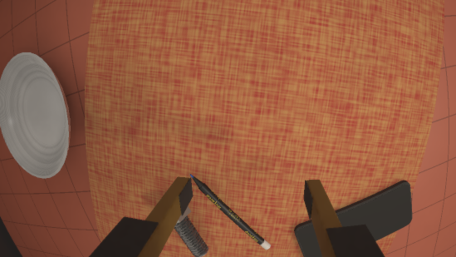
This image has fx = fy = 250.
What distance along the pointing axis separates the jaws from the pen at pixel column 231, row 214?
~2.6in
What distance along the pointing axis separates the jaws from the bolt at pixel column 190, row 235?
~1.9in
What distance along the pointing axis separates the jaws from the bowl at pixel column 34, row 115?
~2.4in
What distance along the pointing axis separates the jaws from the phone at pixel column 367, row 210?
~2.8in
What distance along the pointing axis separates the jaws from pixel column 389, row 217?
~2.8in
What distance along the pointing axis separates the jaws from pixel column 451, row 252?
~3.5in
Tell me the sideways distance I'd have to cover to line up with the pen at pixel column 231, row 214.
left: 0.8in
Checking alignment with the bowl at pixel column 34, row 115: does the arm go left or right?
left
